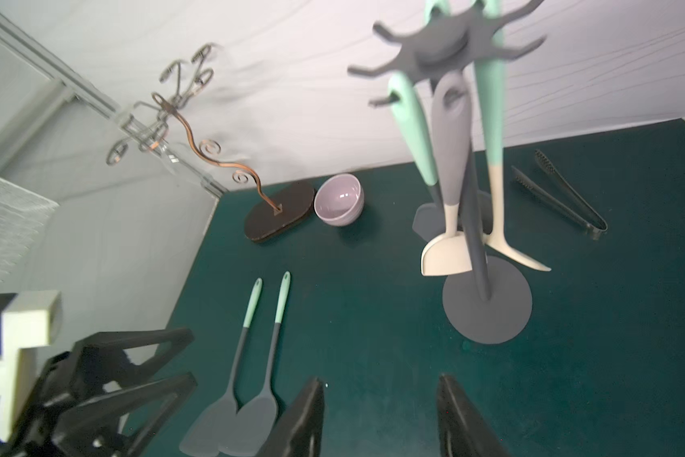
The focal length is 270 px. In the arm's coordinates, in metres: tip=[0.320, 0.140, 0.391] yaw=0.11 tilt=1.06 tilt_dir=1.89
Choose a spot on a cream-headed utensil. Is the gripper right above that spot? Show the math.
Cream-headed utensil: pixel (491, 126)
Going straight down, the gripper lands at: (467, 412)
Offset right in the image ≈ 0.068 m
Offset up in the image ≈ 0.154 m
Image right, in the arm's axes = (cos(yaw), sin(yaw)) = (cos(0.11), sin(0.11)) = (0.994, 0.110)
Image up, in the arm's axes = (-sin(yaw), cos(yaw)) = (-0.110, 0.994)
Move = offset right * image right + offset up * image up = 0.068 * (0.994, 0.110) + 0.154 * (-0.110, 0.994) = (0.051, 0.161) m
New position = tip + move = (0.320, 0.140) + (0.051, 0.161) = (0.371, 0.301) m
Distance to move = sqrt(0.051^2 + 0.161^2) = 0.169 m
Lined up (within 0.02 m)? 0.169 >= 0.02, so no
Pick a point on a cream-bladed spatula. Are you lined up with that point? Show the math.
Cream-bladed spatula: pixel (451, 147)
Going straight down, the gripper lands at: (467, 412)
Offset right in the image ≈ 0.040 m (measured in the arm's xy plane; from this camera angle, the point appears left of the landing spot)
Offset up in the image ≈ 0.136 m
Image right, in the arm's axes = (cos(yaw), sin(yaw)) = (cos(0.11), sin(0.11)) = (0.994, 0.110)
Image up, in the arm's axes = (-sin(yaw), cos(yaw)) = (-0.110, 0.994)
Move = offset right * image right + offset up * image up = 0.040 * (0.994, 0.110) + 0.136 * (-0.110, 0.994) = (0.025, 0.140) m
New position = tip + move = (0.320, 0.140) + (0.025, 0.140) = (0.345, 0.280) m
Distance to move = sqrt(0.025^2 + 0.140^2) = 0.142 m
Lined up (within 0.02 m)? 0.142 >= 0.02, so no
